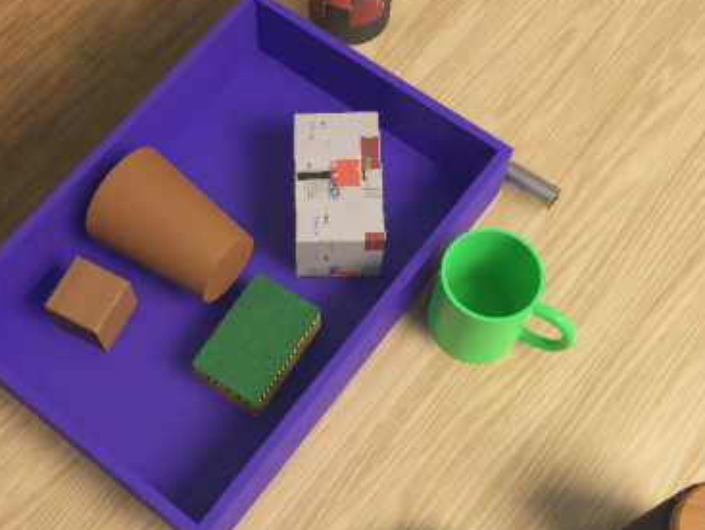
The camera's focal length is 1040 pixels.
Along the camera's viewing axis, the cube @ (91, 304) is 0.776 m out.
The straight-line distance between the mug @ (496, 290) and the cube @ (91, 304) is 0.321 m.
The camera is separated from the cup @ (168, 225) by 0.771 m.
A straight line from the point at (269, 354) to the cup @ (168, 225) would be 0.123 m long.
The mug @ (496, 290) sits 0.845 m from the camera.
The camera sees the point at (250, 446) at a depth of 0.786 m.
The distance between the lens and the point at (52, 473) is 0.773 m.
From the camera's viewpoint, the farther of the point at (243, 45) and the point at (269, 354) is the point at (243, 45).
